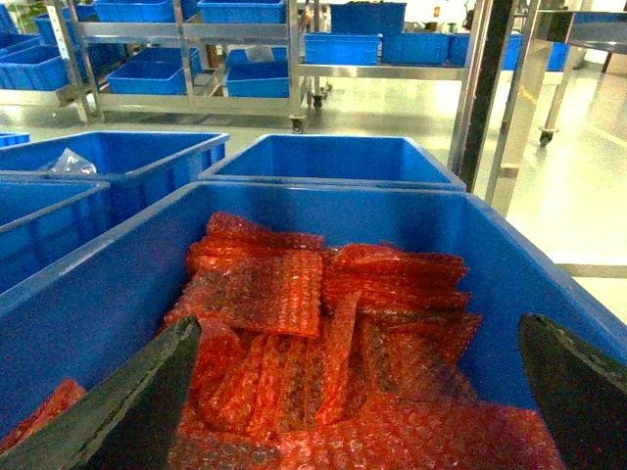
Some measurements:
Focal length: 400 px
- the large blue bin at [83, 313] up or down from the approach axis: Down
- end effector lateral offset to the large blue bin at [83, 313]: Left: 6.9 in
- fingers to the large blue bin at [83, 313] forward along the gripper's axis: 5.2 in
